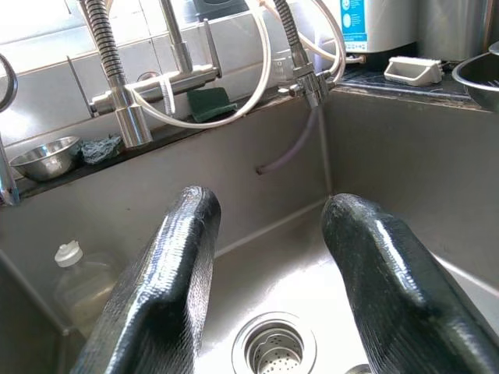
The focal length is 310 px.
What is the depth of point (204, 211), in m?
0.08
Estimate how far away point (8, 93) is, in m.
0.38
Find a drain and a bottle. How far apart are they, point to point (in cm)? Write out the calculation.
Drain: at (274, 344), depth ~ 41.4 cm
Bottle: at (86, 284), depth ~ 39.8 cm
Gap across the image ~ 25.8 cm
Depth gap = 41.4 - 39.8 = 1.6 cm
Total distance = sqrt(gap across the image**2 + depth gap**2) = sqrt(25.8**2 + 1.6**2) = 25.8 cm
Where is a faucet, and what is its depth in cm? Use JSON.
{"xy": [9, 192], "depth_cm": 38.4}
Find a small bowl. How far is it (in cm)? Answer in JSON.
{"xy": [45, 163], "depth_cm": 39.3}
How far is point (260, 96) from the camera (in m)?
0.49
